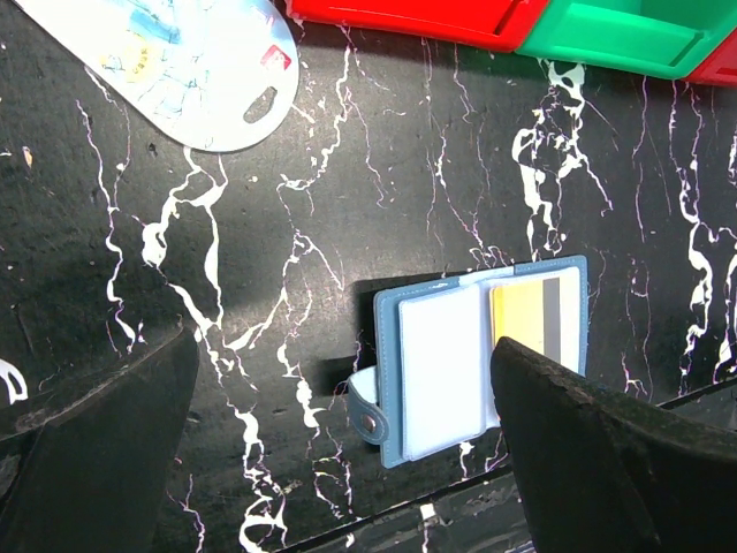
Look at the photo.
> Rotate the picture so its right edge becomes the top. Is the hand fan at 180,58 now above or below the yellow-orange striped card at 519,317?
Below
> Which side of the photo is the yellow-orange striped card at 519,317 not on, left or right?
Left
